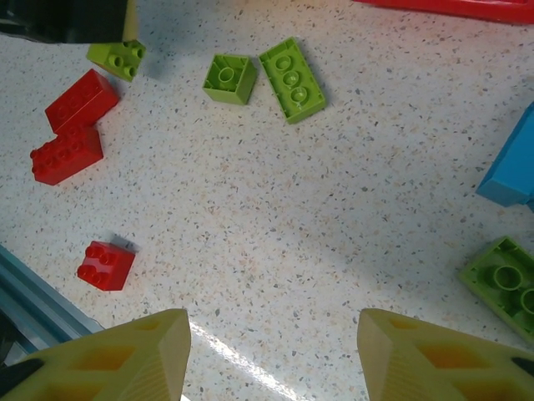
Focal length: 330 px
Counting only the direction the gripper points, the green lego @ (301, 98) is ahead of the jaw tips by 18.8 centimetres.
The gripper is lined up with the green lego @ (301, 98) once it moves 2.3 centimetres right and 3.5 centimetres up.
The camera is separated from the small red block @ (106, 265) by 25.2 centimetres.
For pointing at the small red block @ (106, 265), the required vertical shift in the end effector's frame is down.
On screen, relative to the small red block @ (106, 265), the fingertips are lower.
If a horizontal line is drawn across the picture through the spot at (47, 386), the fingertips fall above it.
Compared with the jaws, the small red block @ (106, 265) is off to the left.
